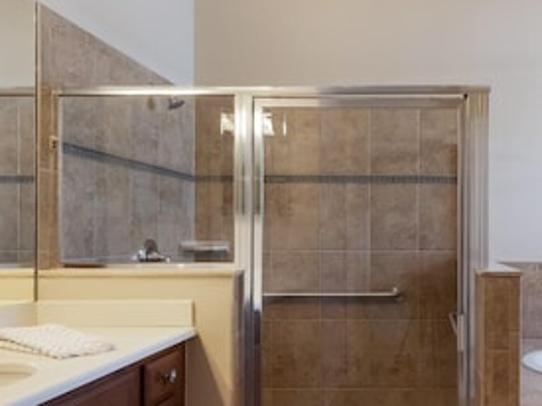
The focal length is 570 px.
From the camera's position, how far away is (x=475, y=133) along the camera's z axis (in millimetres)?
1902

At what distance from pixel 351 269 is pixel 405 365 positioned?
0.49m

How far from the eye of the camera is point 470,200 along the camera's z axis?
1924 mm

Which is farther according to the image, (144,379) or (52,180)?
(52,180)

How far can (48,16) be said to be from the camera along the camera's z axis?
2.09m

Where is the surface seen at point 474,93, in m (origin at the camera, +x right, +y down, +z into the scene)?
(0.71, -0.38, 1.90)

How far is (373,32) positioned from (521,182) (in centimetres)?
114

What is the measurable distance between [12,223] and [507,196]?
7.58 feet

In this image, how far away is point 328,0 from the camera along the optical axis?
3.15 m

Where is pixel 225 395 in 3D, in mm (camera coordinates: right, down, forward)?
(-145, 666, 1962)

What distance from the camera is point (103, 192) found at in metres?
2.26

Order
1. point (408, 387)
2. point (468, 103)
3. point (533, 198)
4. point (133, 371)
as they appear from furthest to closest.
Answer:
point (533, 198) > point (408, 387) > point (468, 103) > point (133, 371)

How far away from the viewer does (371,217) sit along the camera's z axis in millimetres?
2495

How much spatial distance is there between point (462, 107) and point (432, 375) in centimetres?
108

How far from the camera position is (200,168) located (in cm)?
228

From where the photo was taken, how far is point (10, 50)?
1.94 m

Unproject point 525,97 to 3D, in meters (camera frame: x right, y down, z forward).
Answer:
(1.38, -0.57, 2.93)

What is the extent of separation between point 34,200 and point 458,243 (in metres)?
1.46

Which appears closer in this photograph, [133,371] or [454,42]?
[133,371]

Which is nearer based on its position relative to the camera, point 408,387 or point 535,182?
point 408,387

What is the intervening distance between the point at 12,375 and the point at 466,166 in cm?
149

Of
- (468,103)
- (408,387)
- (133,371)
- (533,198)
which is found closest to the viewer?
(133,371)

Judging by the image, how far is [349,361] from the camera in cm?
250
